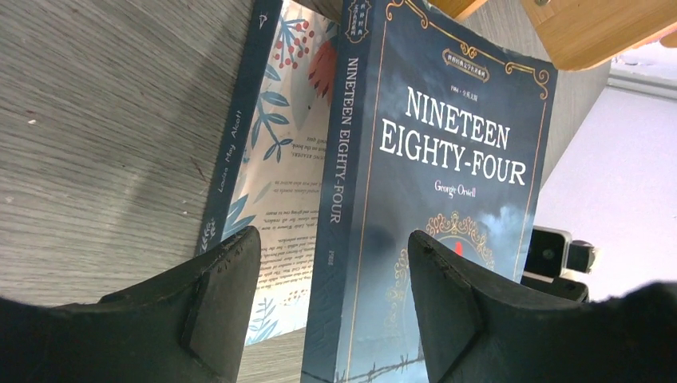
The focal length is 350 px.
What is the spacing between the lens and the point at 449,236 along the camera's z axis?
0.581ft

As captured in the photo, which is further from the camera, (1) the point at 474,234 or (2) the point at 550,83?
(2) the point at 550,83

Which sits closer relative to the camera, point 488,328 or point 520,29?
point 488,328

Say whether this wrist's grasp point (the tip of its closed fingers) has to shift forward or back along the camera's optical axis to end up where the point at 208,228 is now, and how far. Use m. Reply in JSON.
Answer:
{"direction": "forward", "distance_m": 0.031}

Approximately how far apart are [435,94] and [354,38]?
47 mm

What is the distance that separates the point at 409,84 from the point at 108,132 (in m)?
0.128

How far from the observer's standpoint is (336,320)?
13.9cm

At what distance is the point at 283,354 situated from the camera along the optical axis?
30.5cm

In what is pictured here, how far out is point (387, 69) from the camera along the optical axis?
14.7cm

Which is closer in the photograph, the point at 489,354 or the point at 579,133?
the point at 489,354

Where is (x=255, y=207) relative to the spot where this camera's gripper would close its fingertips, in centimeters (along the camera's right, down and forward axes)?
(-4.0, -1.1, 2.8)

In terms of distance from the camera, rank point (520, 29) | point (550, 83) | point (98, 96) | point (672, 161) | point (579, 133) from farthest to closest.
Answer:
point (579, 133) > point (672, 161) > point (520, 29) > point (550, 83) > point (98, 96)

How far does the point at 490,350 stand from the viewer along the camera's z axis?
0.068 m

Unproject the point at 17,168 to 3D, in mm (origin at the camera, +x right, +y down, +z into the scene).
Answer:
(-115, -9, 122)

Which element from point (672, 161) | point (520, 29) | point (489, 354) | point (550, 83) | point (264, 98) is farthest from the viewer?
point (672, 161)

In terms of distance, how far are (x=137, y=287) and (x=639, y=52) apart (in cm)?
91.3

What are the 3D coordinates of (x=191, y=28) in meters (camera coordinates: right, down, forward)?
(-0.061, -0.068, 0.141)

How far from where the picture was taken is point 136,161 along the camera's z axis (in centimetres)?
14.9

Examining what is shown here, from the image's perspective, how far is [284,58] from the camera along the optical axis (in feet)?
0.497

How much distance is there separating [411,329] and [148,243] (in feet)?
0.444

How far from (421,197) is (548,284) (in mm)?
187

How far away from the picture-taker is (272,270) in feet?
0.681

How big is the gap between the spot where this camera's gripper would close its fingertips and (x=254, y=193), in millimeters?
50

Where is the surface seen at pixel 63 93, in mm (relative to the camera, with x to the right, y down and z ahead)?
(-98, -36, 122)

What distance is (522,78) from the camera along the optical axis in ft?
0.655

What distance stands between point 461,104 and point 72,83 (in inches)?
6.57

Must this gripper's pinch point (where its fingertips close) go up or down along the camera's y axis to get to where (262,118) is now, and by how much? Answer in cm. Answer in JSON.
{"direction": "up", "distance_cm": 5.2}
